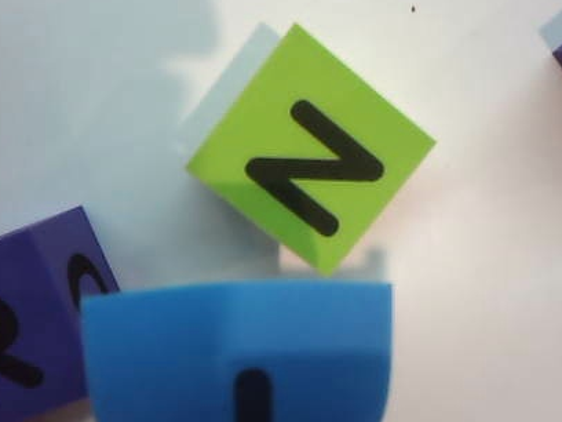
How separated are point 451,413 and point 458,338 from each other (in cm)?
3.0

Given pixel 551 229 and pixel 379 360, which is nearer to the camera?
pixel 379 360

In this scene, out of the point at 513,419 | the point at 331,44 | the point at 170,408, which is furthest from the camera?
the point at 513,419

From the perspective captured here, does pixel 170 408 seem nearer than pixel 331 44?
Yes

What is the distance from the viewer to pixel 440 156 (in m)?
0.223

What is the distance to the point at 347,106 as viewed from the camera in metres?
0.169

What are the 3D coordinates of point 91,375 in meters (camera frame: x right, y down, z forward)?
(-0.029, 0.026, 0.098)

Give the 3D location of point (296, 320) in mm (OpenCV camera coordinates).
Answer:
(3, 18, 101)

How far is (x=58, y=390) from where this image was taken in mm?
177

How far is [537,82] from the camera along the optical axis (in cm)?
22.1

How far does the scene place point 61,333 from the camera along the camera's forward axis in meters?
0.174

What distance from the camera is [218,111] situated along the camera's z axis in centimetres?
21.8

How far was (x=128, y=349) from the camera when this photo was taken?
0.323ft

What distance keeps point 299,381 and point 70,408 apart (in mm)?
160

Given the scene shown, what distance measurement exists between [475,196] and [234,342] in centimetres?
15.1

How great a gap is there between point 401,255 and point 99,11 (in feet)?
0.439

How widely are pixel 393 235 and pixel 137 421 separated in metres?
0.147

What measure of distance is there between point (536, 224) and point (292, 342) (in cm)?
15.9

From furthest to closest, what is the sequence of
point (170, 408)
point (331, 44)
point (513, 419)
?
point (513, 419), point (331, 44), point (170, 408)

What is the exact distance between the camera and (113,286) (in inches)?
8.61

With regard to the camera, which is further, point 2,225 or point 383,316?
point 2,225

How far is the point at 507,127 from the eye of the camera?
0.223 m

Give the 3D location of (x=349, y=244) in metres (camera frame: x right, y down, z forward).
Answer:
(0.019, 0.010, 0.175)
